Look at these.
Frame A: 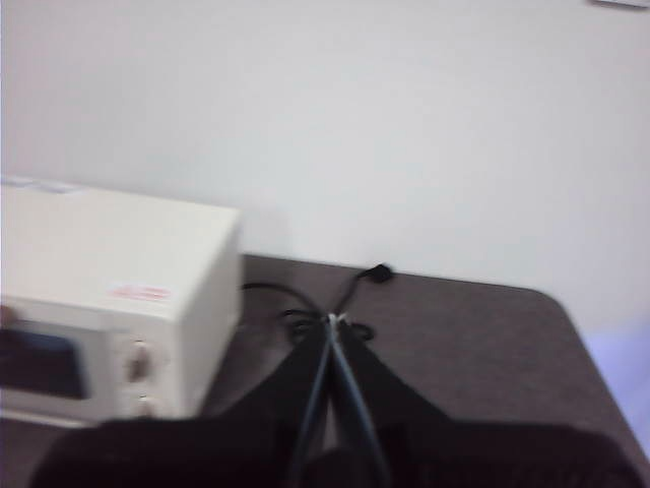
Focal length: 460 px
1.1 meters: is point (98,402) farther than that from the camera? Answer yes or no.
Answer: no
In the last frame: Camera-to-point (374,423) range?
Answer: about 0.076 meters
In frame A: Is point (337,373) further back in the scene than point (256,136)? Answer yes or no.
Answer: no
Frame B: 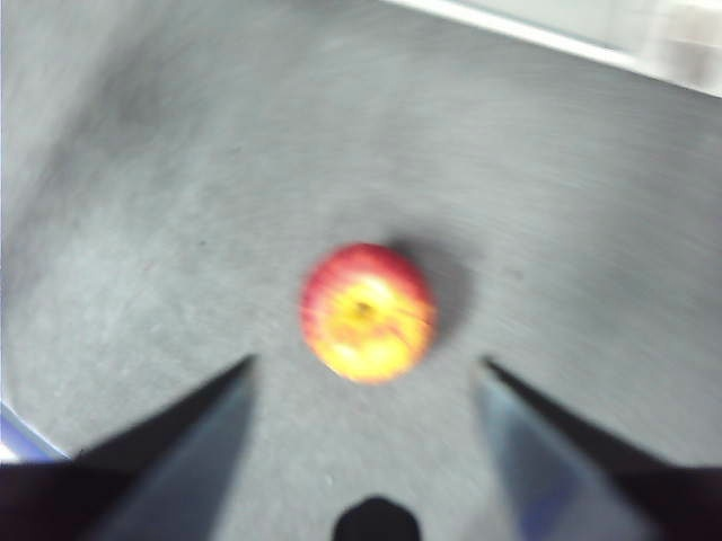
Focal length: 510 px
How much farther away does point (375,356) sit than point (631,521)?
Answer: about 0.207 meters
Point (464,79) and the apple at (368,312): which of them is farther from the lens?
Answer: point (464,79)
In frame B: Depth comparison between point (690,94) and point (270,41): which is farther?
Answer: point (270,41)
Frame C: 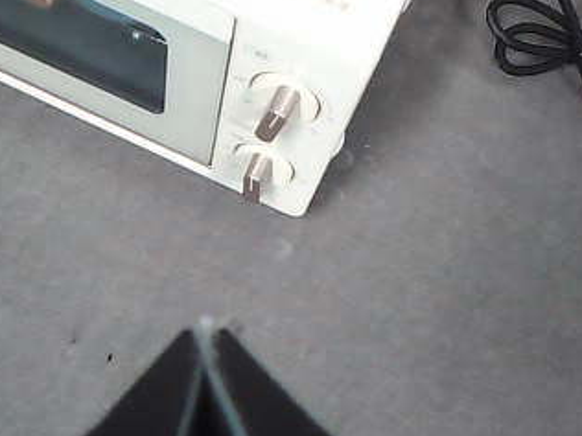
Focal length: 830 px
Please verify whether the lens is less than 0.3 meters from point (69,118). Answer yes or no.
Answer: no
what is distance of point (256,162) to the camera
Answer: about 0.457 meters
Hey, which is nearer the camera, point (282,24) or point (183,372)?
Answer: point (183,372)
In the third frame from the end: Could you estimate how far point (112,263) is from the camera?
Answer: about 0.448 meters
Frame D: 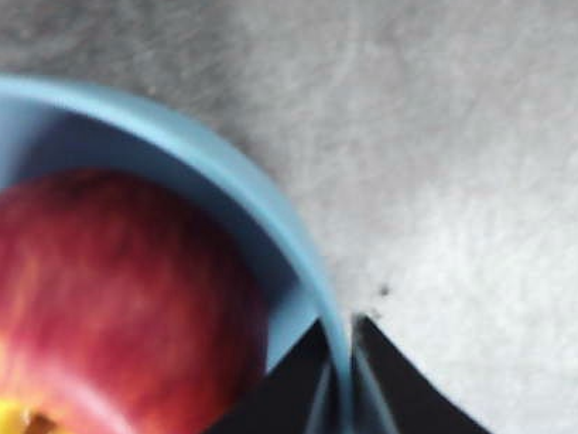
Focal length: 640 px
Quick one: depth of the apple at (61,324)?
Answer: about 0.117 meters
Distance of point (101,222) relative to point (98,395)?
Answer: about 0.033 meters
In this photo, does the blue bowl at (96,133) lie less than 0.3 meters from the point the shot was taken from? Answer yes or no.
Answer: yes
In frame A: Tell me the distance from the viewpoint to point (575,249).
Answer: about 0.797 meters
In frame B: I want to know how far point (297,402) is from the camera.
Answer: about 0.336 meters
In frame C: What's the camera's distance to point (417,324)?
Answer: about 0.538 meters
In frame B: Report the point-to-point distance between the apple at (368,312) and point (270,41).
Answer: about 0.242 meters
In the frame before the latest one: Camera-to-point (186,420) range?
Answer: about 0.098 meters
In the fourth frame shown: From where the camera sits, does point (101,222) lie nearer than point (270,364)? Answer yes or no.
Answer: yes
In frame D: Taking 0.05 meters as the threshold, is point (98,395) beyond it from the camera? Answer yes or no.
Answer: yes
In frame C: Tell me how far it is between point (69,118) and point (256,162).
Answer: about 0.165 meters
